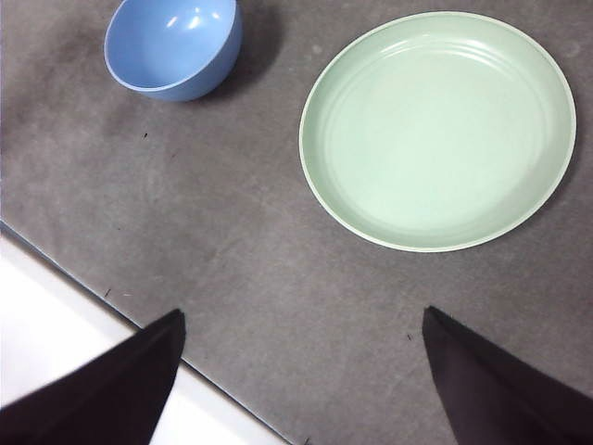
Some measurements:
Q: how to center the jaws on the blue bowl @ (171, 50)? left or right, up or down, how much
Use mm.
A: left: 137 and up: 80
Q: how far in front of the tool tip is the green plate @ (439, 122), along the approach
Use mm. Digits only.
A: 244
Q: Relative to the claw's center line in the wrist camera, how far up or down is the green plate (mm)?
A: up: 23
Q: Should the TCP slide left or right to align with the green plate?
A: right
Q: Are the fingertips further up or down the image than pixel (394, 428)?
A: up
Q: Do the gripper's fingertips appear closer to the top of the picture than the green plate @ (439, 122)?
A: no
